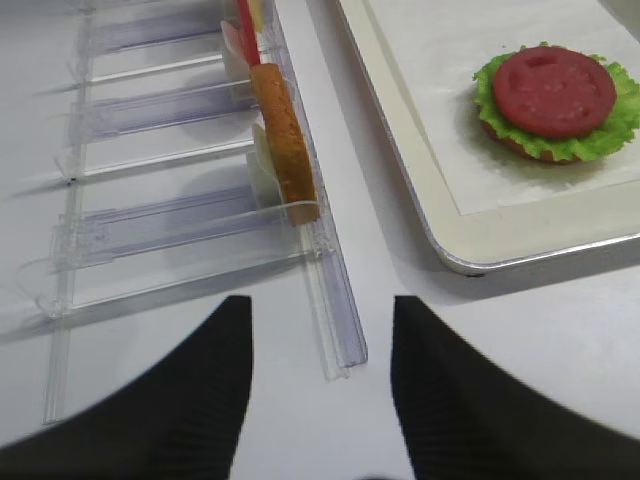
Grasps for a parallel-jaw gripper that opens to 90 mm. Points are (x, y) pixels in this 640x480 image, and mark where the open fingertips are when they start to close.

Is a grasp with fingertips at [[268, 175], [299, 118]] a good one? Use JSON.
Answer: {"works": false, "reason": "too_narrow"}

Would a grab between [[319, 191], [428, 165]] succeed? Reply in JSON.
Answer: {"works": false, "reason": "misses"}

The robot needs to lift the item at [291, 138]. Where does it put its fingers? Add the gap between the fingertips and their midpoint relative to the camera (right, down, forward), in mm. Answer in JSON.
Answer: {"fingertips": [[249, 149], [316, 134]], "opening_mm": 40, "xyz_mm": [-22, -44, 287]}

